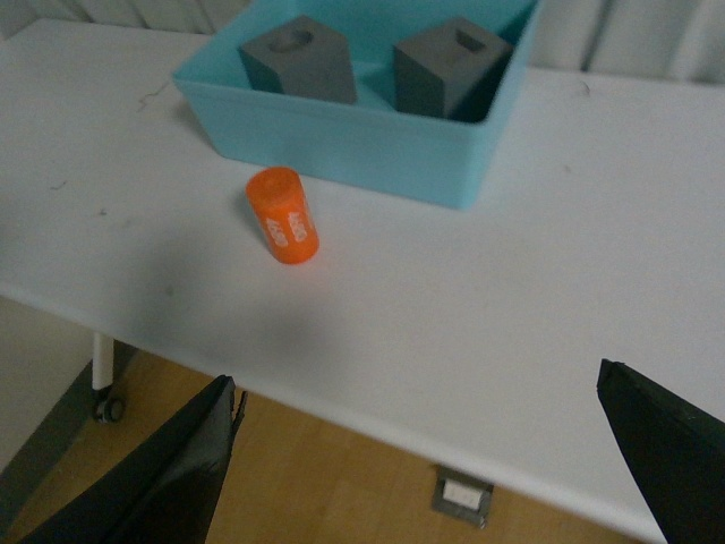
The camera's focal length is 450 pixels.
Looking at the fingertips, which is closer: the cube at (300, 59) or the orange cylinder at (275, 193)?
1. the cube
2. the orange cylinder
Answer:
2
